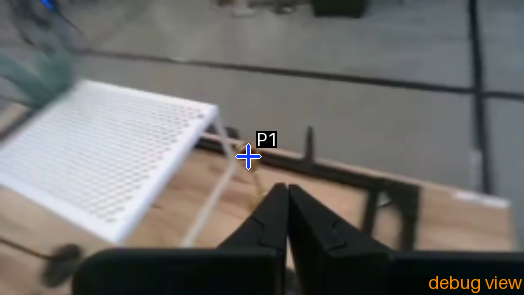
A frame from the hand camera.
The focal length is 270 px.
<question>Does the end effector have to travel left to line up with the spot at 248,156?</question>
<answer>yes</answer>
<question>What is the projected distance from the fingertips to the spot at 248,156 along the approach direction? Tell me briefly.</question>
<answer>Roughly 8.9 inches.</answer>
